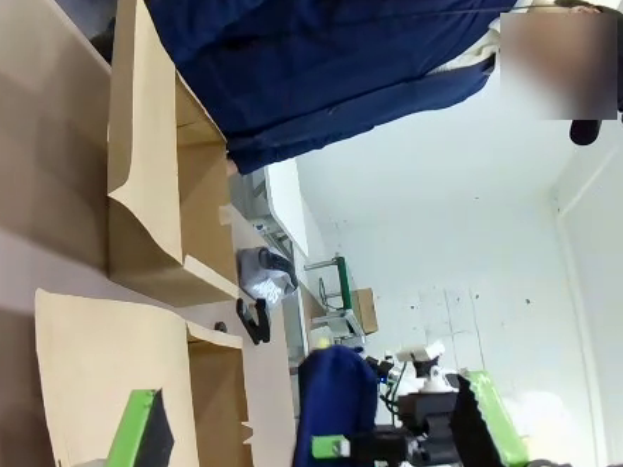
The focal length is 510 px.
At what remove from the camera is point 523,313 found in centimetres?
380.5

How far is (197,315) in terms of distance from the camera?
2.337ft

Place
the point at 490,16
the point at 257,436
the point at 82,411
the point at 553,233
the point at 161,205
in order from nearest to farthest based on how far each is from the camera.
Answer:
the point at 82,411, the point at 161,205, the point at 490,16, the point at 257,436, the point at 553,233

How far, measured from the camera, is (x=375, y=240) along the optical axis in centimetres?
430.6

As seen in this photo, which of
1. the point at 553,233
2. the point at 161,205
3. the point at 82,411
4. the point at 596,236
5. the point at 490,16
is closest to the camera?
the point at 82,411

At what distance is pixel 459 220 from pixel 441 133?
3.358 feet

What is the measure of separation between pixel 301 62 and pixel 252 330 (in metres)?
0.504

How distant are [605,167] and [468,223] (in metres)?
1.328

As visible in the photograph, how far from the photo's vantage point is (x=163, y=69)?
465 mm

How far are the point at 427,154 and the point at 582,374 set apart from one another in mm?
2101

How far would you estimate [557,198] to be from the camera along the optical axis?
3968 millimetres

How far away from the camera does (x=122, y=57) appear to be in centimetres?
33.2

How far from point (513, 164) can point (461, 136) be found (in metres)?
0.597

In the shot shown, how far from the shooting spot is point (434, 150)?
3.597m

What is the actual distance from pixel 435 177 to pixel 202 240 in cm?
341.9

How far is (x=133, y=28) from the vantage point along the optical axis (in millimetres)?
339

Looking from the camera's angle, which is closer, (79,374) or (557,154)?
(79,374)

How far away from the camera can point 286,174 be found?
1.782 meters

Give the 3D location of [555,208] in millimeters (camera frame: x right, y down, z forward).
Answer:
(2080, -235, 4023)

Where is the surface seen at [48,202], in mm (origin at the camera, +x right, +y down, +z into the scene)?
(-232, -30, 412)

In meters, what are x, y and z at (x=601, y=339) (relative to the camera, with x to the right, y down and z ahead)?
(2.186, 0.763, 3.367)

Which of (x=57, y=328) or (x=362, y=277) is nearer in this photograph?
(x=57, y=328)

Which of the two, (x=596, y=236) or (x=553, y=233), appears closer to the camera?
(x=596, y=236)
